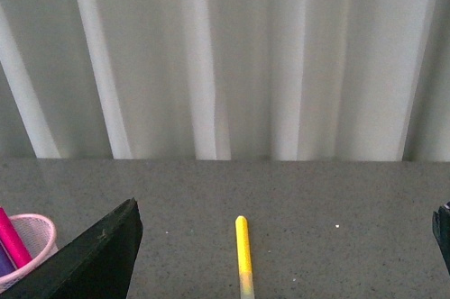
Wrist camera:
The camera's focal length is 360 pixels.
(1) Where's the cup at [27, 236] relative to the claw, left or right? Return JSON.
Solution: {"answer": "left"}
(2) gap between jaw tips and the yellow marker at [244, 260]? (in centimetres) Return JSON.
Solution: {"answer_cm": 35.7}
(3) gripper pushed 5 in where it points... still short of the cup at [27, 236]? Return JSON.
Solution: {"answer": true}
